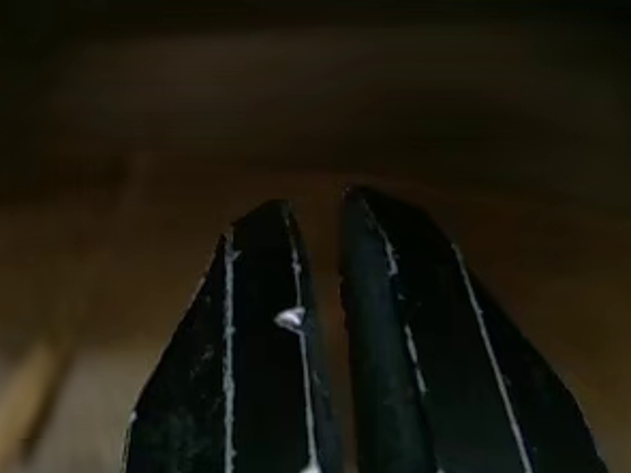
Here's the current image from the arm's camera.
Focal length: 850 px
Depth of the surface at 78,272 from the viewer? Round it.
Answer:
4 inches
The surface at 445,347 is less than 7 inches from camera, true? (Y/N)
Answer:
Y
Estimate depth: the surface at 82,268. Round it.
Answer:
4 inches
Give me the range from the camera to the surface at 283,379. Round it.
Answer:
3 inches
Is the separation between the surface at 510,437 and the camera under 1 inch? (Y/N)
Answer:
N
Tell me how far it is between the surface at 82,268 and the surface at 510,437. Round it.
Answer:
2 inches
